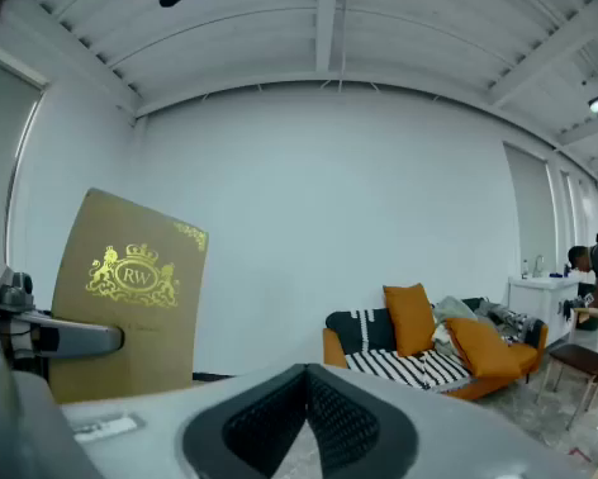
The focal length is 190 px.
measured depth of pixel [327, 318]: 133.0 centimeters
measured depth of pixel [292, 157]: 154.0 centimeters
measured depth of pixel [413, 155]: 150.4 centimeters
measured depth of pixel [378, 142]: 153.2 centimeters
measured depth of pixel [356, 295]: 136.5 centimeters
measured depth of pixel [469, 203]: 142.0 centimeters
